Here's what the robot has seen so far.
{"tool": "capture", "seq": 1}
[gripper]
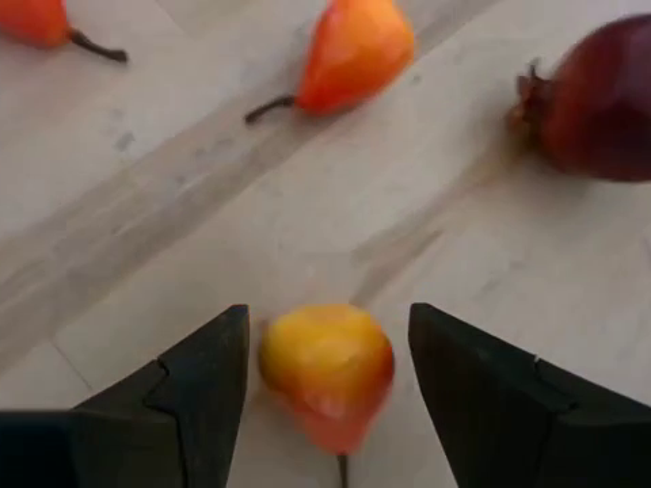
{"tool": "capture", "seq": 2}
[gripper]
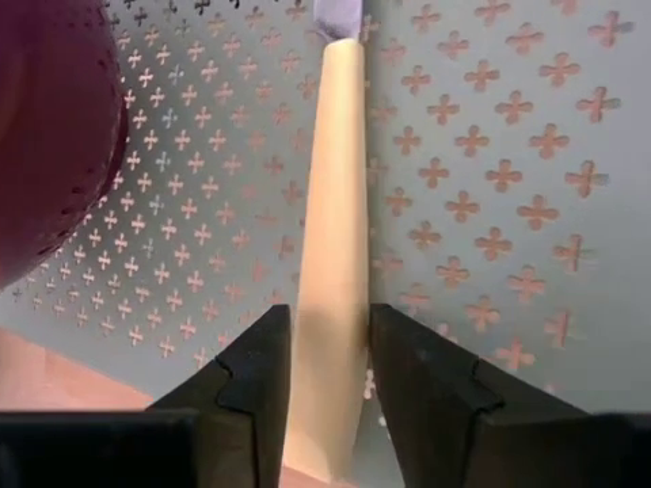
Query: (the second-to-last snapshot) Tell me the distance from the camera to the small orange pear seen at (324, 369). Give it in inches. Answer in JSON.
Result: {"estimate_in": 4}
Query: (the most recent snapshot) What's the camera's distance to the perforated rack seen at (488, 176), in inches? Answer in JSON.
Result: {"estimate_in": 4}
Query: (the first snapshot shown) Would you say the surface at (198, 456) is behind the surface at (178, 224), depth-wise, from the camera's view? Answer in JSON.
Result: {"estimate": false}
